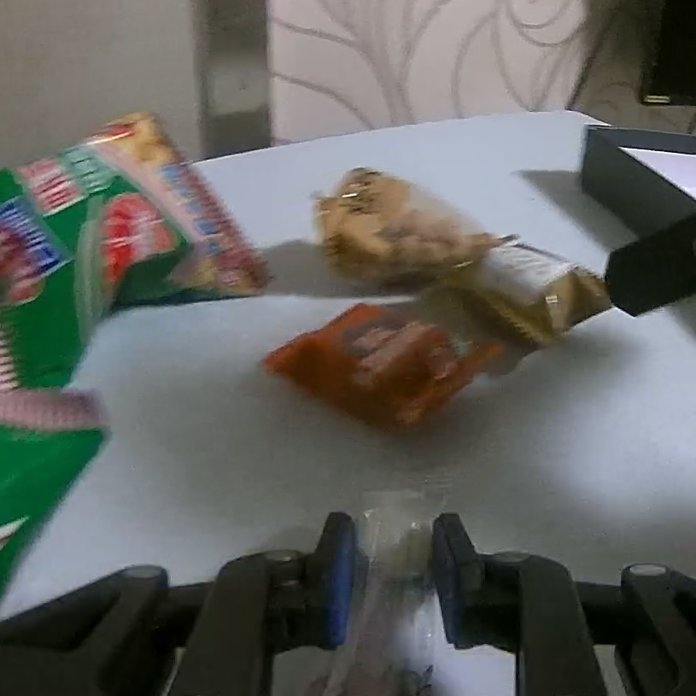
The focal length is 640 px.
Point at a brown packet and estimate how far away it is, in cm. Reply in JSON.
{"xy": [384, 231], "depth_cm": 25.6}
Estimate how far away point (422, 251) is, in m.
0.258
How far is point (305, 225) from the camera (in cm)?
33.4
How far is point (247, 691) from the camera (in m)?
0.064
